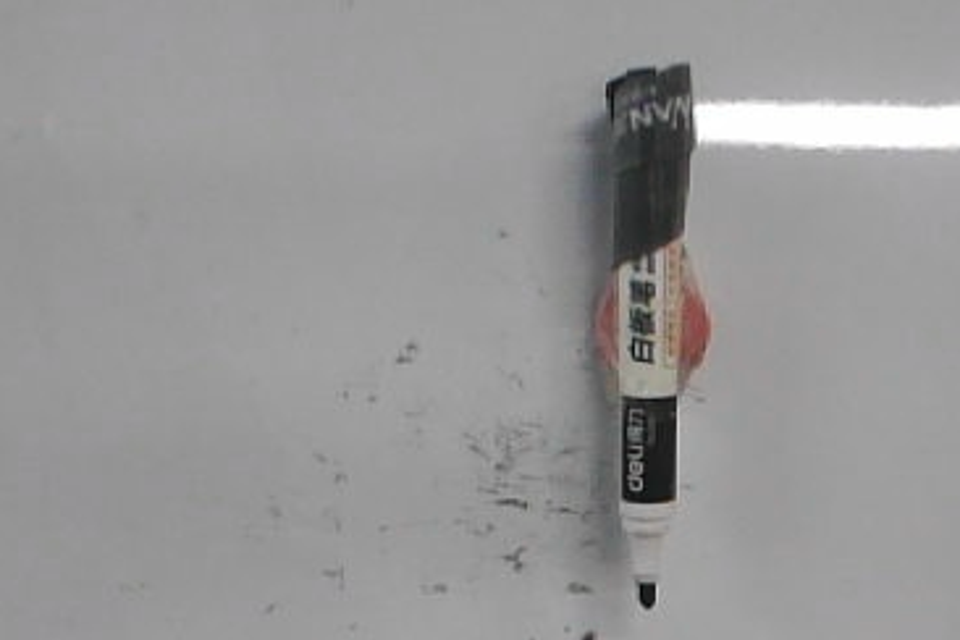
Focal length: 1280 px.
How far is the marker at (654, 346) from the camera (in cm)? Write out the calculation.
Physical size: about 13.3 cm
Endpoints: (654, 69), (654, 604)
Apparent size = 604 - 69 = 535 px
Distance = focal length * physical size / apparent size = 1280 * 13.3 / 535 = 31.8 cm
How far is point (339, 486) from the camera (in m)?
0.354
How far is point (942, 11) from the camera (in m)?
0.322
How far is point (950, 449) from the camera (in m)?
0.350
